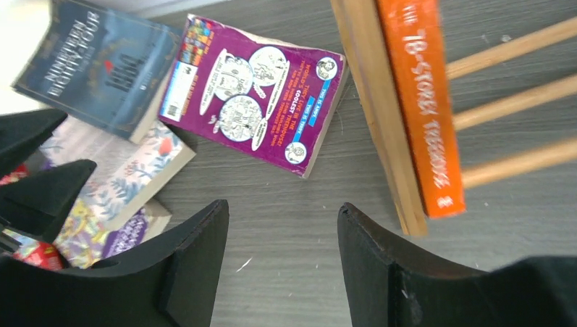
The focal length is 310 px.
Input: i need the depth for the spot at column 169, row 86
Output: 37.4 cm
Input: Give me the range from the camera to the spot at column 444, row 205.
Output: 19.3 cm
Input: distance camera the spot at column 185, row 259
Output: 8.8 cm
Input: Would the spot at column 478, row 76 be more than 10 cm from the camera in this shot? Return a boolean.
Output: true
